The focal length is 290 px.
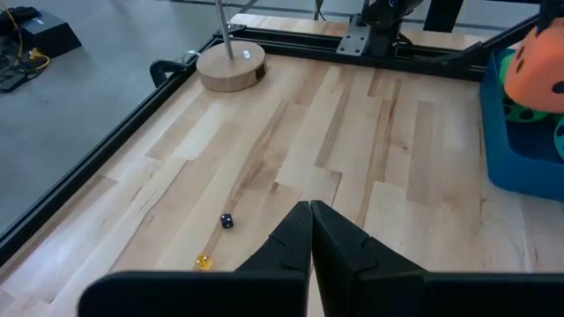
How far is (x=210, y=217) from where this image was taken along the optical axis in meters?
0.373

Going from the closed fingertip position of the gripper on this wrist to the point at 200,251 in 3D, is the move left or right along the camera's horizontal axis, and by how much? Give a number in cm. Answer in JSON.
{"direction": "left", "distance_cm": 11.2}

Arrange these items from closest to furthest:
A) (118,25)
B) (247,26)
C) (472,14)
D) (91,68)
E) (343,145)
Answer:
(343,145) → (247,26) → (472,14) → (91,68) → (118,25)

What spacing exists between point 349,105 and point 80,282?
458mm

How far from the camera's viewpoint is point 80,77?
7.983ft

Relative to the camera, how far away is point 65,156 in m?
1.820

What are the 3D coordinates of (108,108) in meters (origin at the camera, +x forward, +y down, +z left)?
(2.110, -0.392, 1.309)

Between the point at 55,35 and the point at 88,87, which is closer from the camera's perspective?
the point at 88,87

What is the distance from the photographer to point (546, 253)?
31.3 centimetres

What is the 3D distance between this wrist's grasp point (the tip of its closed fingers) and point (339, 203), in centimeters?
27.4

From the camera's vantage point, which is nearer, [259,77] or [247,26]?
[259,77]

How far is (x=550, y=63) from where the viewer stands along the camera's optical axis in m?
0.301

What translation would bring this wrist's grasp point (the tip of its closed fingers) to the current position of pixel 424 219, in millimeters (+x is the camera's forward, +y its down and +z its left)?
(240, 53, -162)

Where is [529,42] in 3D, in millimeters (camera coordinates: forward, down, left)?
(329, -138, -285)

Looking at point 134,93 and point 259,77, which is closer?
point 259,77

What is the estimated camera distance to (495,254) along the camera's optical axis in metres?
0.317

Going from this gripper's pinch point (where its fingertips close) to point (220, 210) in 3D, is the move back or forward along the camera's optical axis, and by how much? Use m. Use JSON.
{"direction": "forward", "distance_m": 0.270}

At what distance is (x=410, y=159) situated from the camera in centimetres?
41.2

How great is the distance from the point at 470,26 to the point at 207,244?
2513 millimetres

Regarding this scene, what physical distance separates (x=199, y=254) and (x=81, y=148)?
1.961 meters

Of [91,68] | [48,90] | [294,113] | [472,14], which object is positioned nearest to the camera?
[294,113]

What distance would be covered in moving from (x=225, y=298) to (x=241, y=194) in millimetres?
364

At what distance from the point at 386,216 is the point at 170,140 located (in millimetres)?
354

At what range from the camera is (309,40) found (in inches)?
25.01

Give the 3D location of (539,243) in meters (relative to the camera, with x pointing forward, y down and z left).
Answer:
(0.320, 0.093, -0.289)

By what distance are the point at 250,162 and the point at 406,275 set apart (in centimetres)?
39.5

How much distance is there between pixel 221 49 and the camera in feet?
1.954
